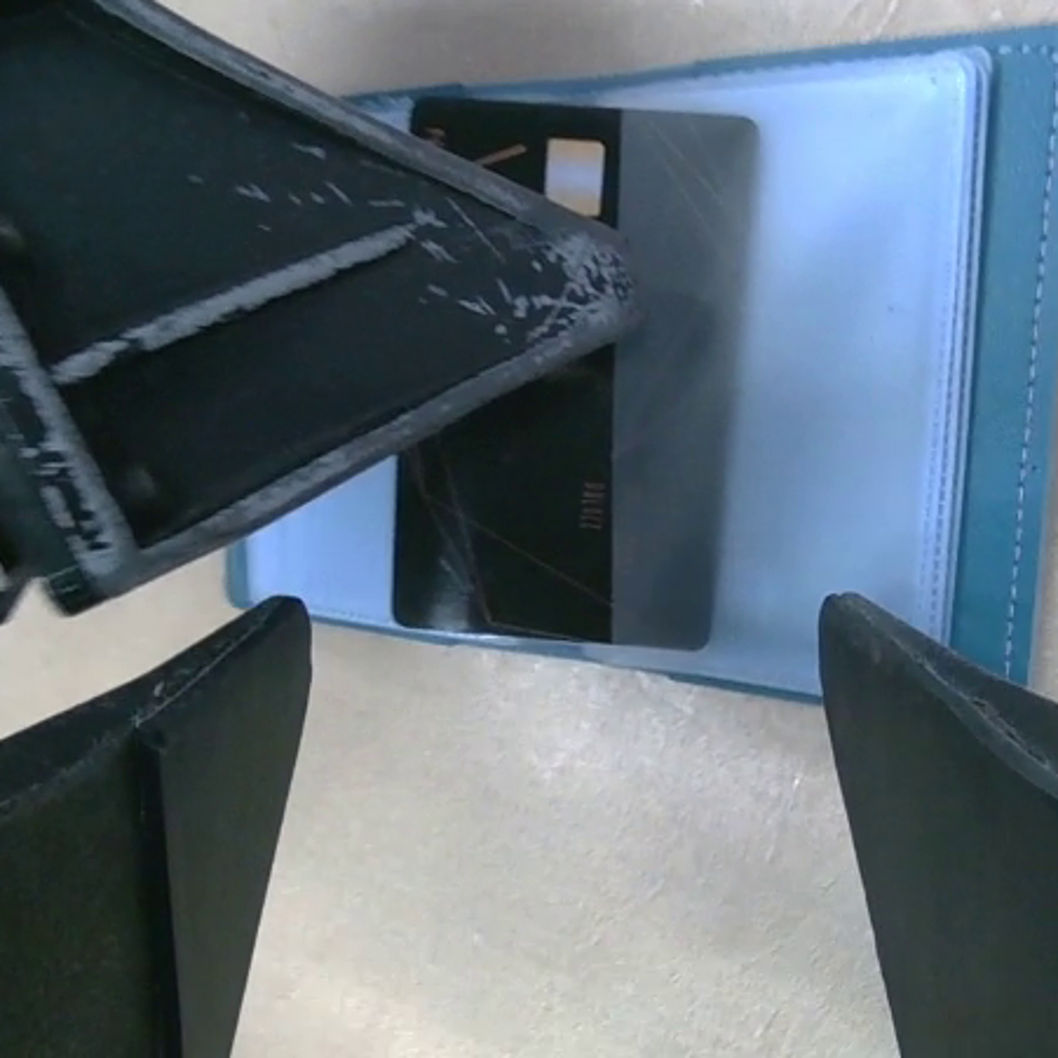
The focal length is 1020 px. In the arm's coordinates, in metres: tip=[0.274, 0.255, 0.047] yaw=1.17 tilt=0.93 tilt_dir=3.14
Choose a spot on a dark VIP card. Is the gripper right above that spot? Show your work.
Dark VIP card: pixel (507, 482)
Where the gripper would land: (626, 595)
Error right in the picture ≈ -0.019 m
Error up in the picture ≈ 0.019 m
Picture right, in the arm's axes = (cos(yaw), sin(yaw)) = (cos(1.17), sin(1.17)) = (0.390, 0.921)
Picture up, in the arm's axes = (-sin(yaw), cos(yaw)) = (-0.921, 0.390)
Move = error right · picture right + error up · picture up = -0.019 · (0.390, 0.921) + 0.019 · (-0.921, 0.390) = (-0.025, -0.010) m
New position = tip + move = (0.274, 0.255) + (-0.025, -0.010) = (0.249, 0.245) m
Distance to move = √((-0.025)² + (-0.010)²) = 0.027 m
Lined up (within 0.02 m)? 0.027 ≥ 0.02, so no
